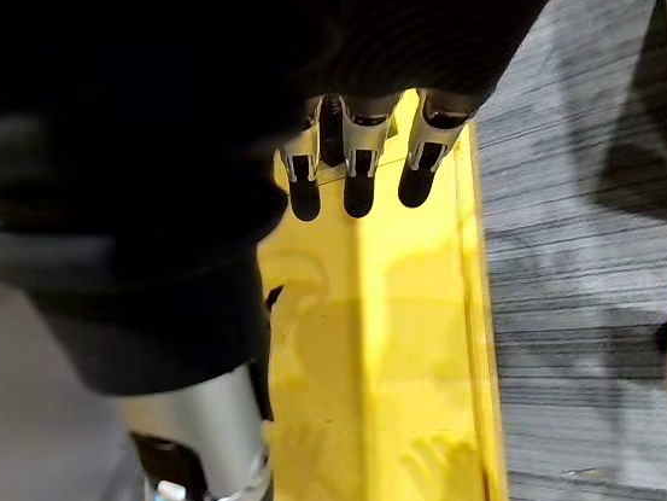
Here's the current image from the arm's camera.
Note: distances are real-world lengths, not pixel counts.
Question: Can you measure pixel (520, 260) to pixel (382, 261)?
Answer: approximately 258 mm

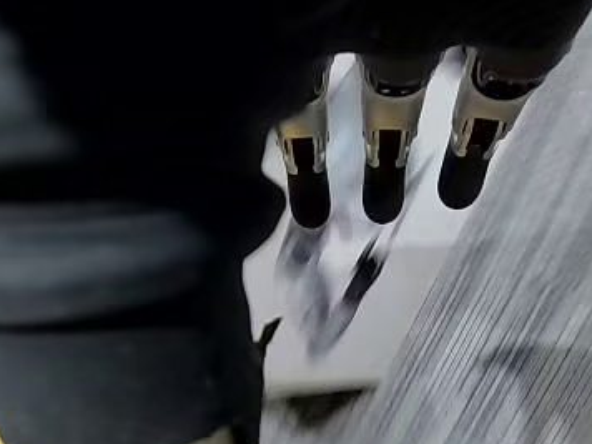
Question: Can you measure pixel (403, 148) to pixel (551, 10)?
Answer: approximately 86 mm

